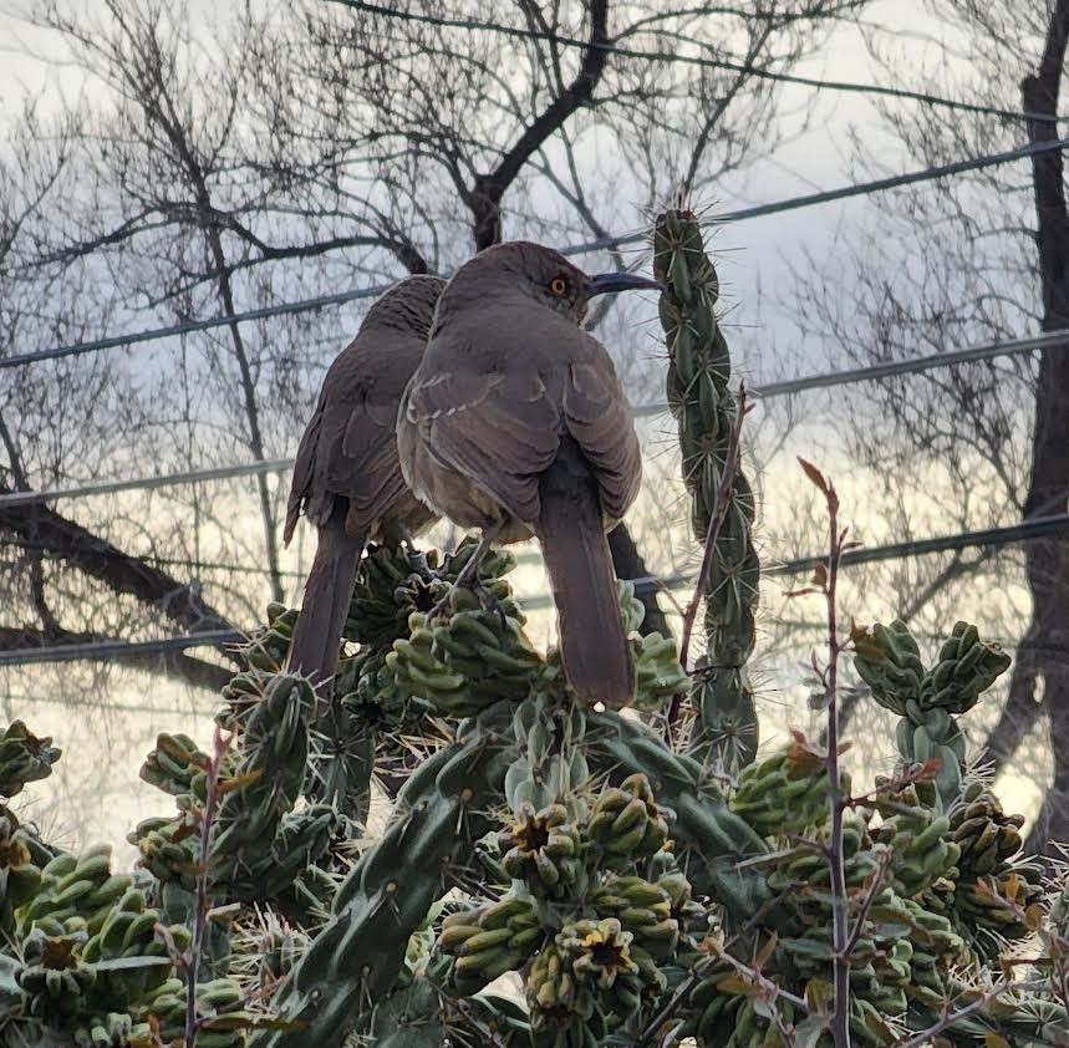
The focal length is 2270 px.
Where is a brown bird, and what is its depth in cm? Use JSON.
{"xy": [532, 439], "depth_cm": 109.0}
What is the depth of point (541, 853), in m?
0.746
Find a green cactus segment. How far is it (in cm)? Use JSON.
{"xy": [703, 479], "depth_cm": 109.2}
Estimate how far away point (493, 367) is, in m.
1.185
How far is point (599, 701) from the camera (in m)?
0.830
